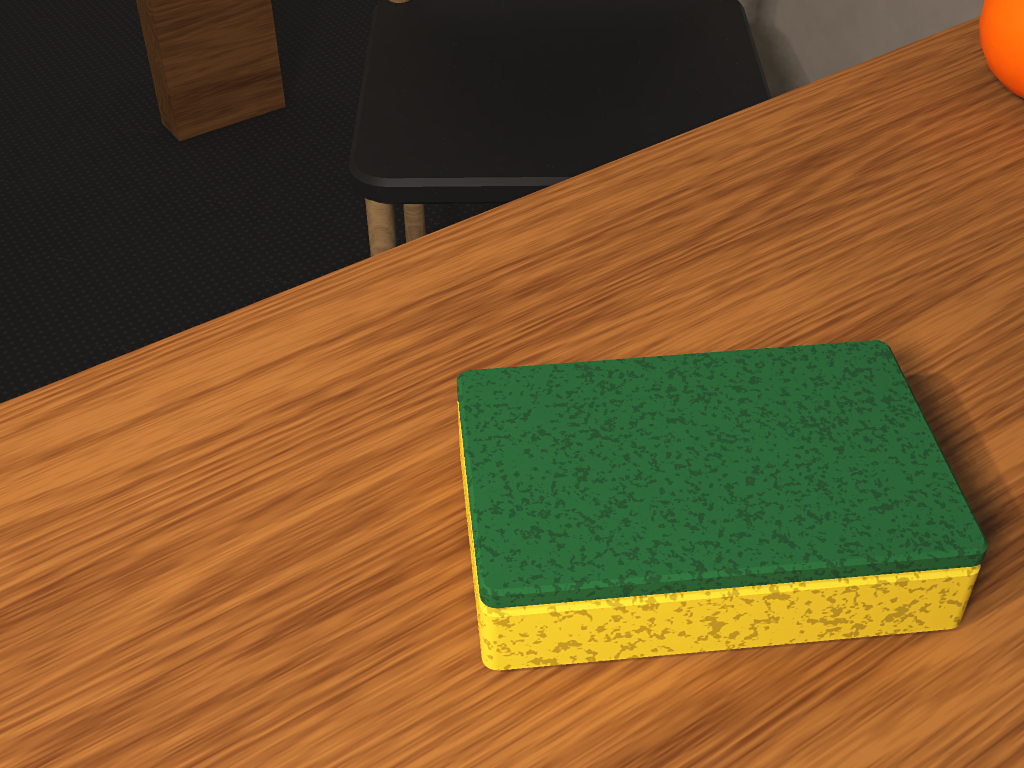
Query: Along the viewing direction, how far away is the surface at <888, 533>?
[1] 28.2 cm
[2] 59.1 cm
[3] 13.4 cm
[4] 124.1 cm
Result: 1
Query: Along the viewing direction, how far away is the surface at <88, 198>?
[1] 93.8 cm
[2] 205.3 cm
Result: 2
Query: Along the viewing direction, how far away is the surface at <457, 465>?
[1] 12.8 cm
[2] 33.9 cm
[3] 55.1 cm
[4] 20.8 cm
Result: 2
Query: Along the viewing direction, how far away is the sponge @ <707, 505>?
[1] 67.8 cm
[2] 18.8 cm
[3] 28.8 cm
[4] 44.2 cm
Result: 3
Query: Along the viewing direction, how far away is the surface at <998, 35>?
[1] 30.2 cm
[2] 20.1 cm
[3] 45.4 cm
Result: 3
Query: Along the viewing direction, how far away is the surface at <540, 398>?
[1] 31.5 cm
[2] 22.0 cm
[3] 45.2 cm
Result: 1
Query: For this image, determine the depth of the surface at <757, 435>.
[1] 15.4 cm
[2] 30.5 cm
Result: 2
